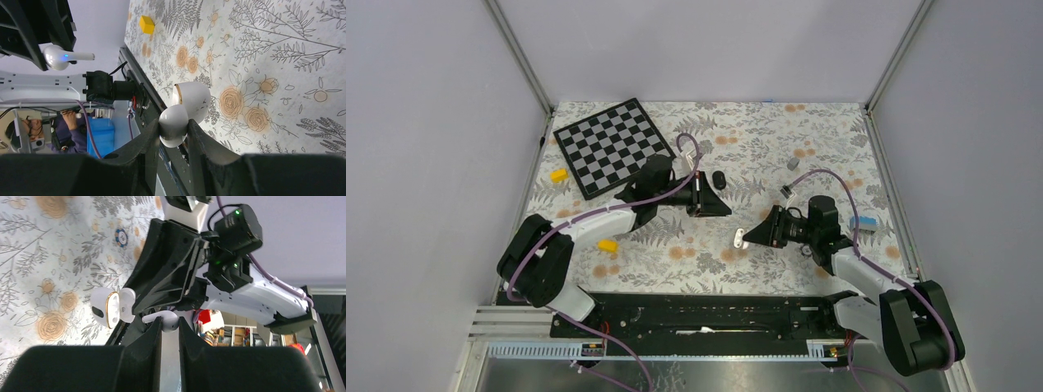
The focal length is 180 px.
**Camera-wise, the surface at (237, 95) or the charging case at (186, 108), which is closer? Return JSON.**
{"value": "charging case at (186, 108)"}

**Compare the depth of the surface at (196, 8) and the surface at (131, 103); which is closer to the camera? Return JSON.**
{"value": "surface at (196, 8)"}

**depth of the surface at (174, 55)
In m, please. Round it. Return JSON.**
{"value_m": 0.36}

